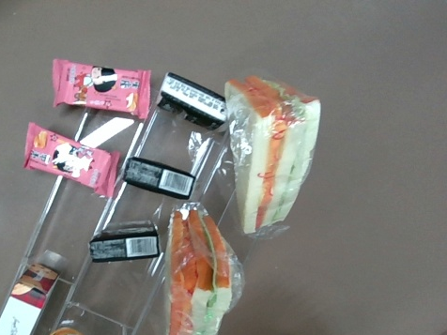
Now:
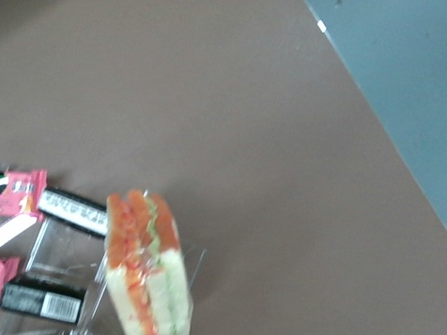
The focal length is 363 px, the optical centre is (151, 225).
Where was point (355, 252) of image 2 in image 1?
[424, 168]
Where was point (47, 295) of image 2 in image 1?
[164, 171]
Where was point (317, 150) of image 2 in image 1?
[399, 66]
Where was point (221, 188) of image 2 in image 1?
hidden
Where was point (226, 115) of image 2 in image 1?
[313, 28]
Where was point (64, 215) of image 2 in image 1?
[184, 99]
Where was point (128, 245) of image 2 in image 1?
[270, 103]
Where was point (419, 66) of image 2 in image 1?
out of view
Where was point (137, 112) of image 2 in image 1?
[228, 22]
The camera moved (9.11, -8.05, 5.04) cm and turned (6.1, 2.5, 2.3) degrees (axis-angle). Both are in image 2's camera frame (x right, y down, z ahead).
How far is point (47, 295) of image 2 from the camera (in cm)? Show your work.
Same point in image 1: (164, 171)
Lens distortion: small
Corrected for the turn = (164, 171) rotated by (-6.1, -2.5, -2.3) degrees = (147, 210)
Parallax in x = 147 - 47 = 100 px
Pixels from centre = 147 - 151 = -4 px
Depth = (focal length × move right - pixels from centre × move ahead) / parallax = (363 × 9.11 - (-4) × 5.04) / 100 = (3306.93 - (-20.16)) / 100 = 3327.09 / 100 = 33.3 cm
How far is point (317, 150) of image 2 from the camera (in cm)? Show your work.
Same point in image 1: (399, 66)
Lens distortion: small
Corrected for the turn = (399, 66) rotated by (-6.1, -2.5, -2.3) degrees = (362, 105)
Parallax in x = 362 - 317 = 45 px
Pixels from centre = 362 - 151 = 211 px
Depth = (focal length × move right - pixels from centre × move ahead) / parallax = (363 × 9.11 - 211 × 5.04) / 45 = (3306.93 - 1063.44) / 45 = 2243.49 / 45 = 49.9 cm
